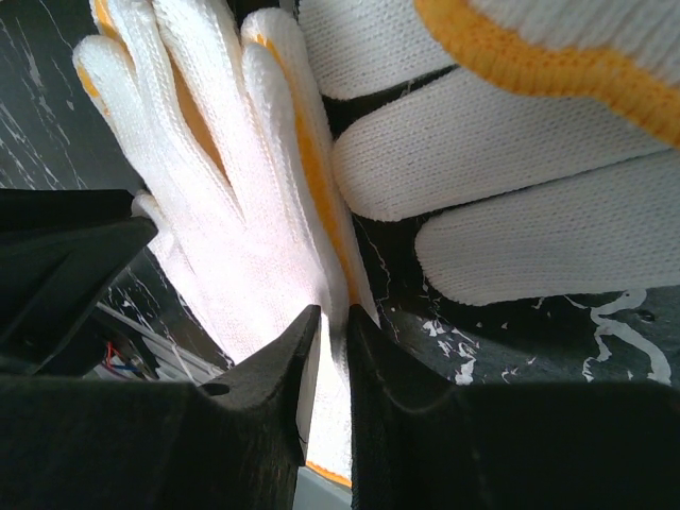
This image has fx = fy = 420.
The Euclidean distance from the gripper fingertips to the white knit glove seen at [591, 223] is 0.09 m.
